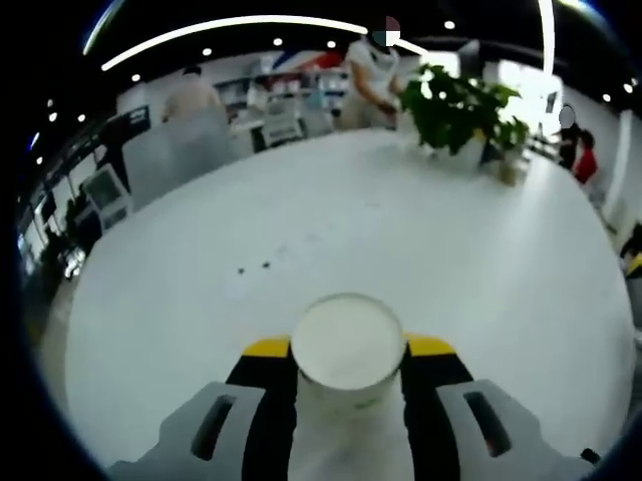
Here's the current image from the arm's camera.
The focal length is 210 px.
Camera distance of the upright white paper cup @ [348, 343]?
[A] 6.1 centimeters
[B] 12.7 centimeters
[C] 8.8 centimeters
C
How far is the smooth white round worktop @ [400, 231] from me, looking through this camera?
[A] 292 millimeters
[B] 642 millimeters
A
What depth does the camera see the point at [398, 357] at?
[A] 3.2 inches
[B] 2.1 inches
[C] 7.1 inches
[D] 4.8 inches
A
